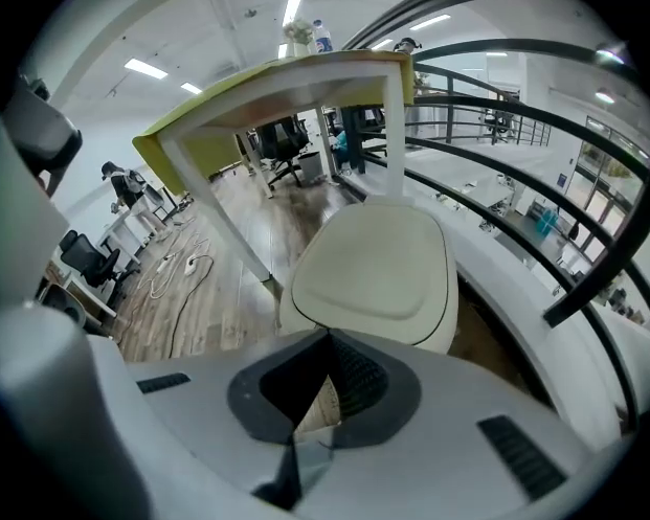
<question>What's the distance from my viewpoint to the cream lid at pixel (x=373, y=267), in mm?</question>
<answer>201 millimetres</answer>
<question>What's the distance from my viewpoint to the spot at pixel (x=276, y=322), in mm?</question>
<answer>613 millimetres</answer>
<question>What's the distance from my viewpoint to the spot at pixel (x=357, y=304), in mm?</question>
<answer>172 millimetres</answer>
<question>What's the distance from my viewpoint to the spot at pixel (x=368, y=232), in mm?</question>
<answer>244 millimetres</answer>
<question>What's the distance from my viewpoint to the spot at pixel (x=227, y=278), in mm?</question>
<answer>867 millimetres</answer>
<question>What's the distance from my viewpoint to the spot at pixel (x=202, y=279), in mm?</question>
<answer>924 millimetres</answer>
